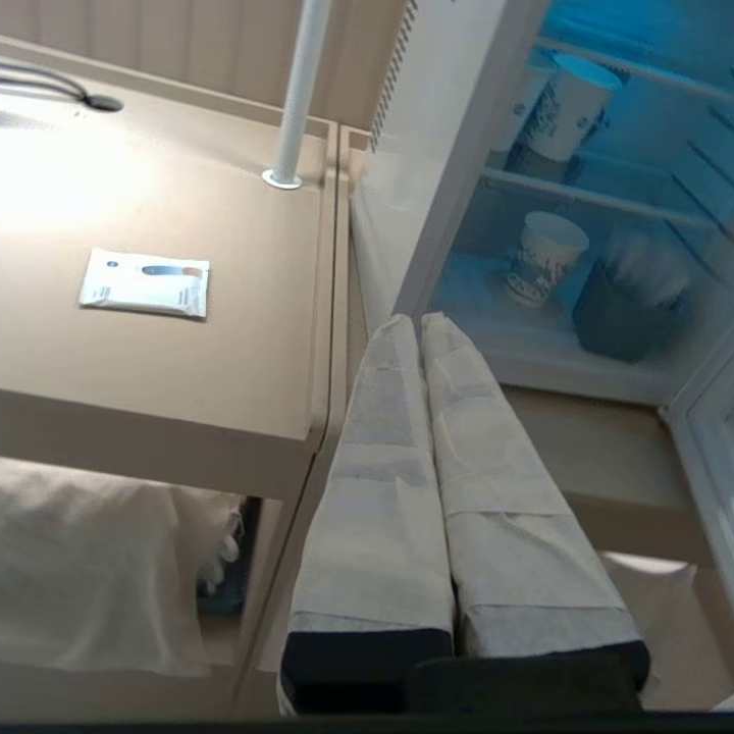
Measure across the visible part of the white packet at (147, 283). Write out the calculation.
True span ~ 12.3 cm
Opposite edges: (84, 276), (206, 291)
Span in pixels = sqrt((206 - 84)**2 + (291 - 276)**2) = 123 px
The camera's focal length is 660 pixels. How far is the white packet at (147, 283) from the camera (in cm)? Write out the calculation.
Distance from the camera = focal length * true span / span in pixels = 660 * 12.3 / 123 = 66.0 cm
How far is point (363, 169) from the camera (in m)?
0.87
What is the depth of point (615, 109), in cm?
74.6
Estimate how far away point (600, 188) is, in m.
0.78
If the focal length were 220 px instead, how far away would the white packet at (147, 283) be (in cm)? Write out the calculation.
Distance from the camera = focal length * true span / span in pixels = 220 * 12.3 / 123 = 22.0 cm
